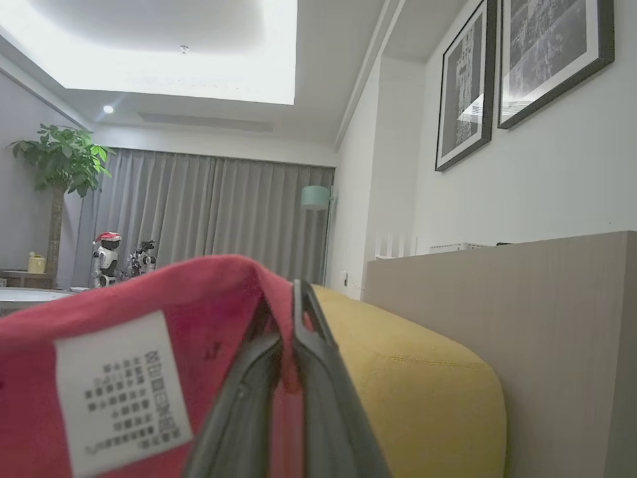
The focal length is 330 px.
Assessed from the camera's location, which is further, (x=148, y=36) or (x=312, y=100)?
(x=312, y=100)

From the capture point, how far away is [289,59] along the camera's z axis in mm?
2759

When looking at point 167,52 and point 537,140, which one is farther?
point 167,52

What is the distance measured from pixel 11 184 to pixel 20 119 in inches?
24.50

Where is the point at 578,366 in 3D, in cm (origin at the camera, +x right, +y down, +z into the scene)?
(39.8, 19.6, 51.4)

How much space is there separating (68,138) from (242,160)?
1858mm

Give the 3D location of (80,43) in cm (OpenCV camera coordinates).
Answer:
(-202.6, -168.0, 266.1)

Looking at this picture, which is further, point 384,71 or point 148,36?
point 148,36

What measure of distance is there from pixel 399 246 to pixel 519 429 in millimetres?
1471

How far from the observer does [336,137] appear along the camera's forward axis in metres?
4.037

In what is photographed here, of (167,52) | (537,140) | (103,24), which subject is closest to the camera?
(537,140)

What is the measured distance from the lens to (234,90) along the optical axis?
3167mm

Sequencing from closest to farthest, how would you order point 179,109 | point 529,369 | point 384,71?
point 529,369
point 384,71
point 179,109

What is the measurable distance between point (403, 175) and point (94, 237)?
3.688 m

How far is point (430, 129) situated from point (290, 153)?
2.384 metres

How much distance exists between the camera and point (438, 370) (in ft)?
1.969

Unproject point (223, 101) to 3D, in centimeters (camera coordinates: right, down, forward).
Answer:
(-100.3, -143.6, 345.0)

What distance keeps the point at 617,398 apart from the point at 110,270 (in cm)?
407.9

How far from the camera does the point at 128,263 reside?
11.284ft

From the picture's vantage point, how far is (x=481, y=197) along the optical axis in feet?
4.577

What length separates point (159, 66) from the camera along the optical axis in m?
2.966

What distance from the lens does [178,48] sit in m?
2.697

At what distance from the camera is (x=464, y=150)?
152.5 centimetres
